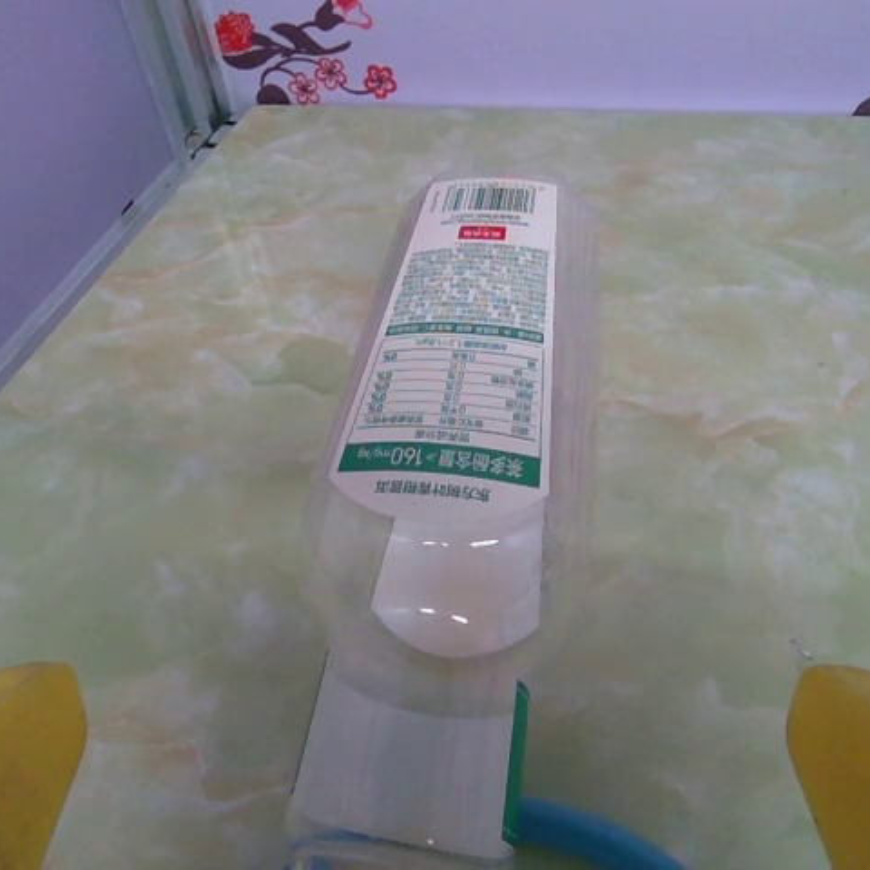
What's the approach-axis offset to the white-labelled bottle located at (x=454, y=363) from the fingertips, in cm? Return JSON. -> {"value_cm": 7.6}
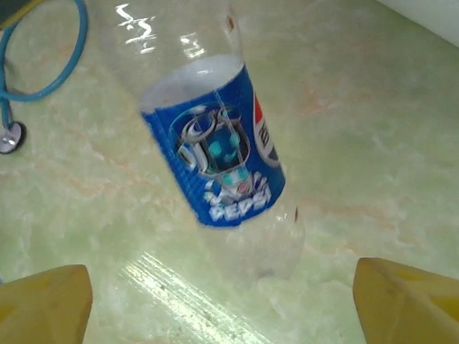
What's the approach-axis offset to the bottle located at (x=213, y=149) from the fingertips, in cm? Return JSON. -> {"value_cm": 7.9}
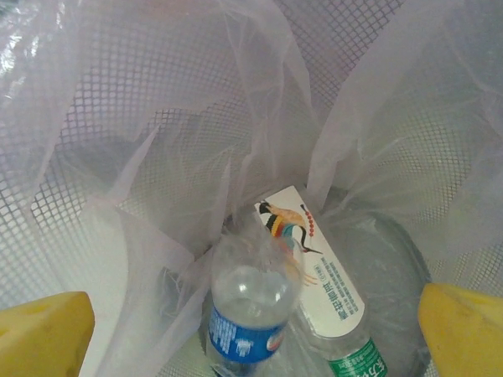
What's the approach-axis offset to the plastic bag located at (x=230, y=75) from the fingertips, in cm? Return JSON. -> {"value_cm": 8.7}
